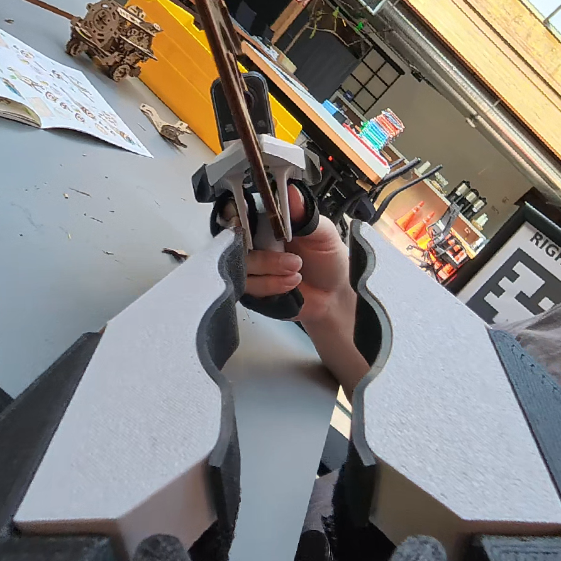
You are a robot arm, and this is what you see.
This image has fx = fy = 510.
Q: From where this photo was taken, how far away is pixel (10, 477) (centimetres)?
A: 7.1
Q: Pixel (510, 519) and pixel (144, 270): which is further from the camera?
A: pixel (144, 270)
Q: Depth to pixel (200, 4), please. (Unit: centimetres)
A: 16.7
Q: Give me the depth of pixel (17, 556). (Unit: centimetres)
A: 6.2
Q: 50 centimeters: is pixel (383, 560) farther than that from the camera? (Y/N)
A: N
